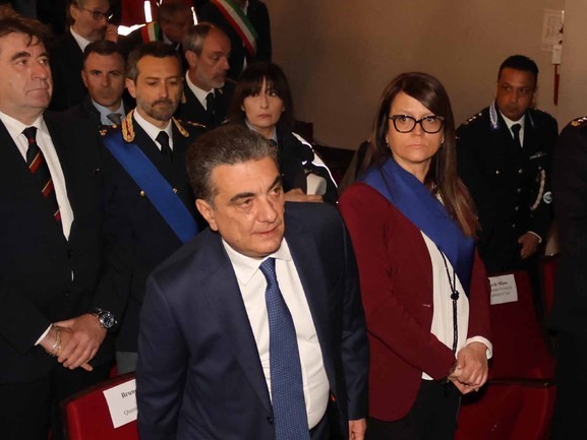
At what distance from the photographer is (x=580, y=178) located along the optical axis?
309cm

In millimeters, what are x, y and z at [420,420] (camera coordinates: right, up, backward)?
(348, -549, -2570)

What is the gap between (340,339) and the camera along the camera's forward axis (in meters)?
2.35

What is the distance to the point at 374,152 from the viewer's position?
102 inches

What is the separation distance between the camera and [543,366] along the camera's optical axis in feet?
12.8

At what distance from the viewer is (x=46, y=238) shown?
2723 mm

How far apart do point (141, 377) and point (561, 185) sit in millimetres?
1641

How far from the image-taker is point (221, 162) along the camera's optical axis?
209 cm

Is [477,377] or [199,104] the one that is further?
[199,104]

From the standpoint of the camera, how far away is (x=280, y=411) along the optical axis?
7.10 feet

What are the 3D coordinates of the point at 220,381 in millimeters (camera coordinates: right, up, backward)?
(-164, -366, -2156)

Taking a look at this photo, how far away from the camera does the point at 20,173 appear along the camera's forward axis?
2.68 m

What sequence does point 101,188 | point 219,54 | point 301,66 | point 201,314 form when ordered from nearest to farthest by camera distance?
point 201,314, point 101,188, point 219,54, point 301,66

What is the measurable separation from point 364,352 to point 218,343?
0.44 m

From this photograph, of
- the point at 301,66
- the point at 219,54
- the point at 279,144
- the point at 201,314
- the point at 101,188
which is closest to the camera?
the point at 201,314

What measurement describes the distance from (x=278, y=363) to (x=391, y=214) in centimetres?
56

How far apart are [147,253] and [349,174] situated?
0.83m

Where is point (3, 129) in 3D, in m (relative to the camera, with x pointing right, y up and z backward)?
(-0.79, 0.25, -2.69)

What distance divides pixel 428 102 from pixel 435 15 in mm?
5336

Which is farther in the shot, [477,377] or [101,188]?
[101,188]

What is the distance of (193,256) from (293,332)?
0.93 ft

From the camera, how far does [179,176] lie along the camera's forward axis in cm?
320

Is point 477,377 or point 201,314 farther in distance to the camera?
point 477,377
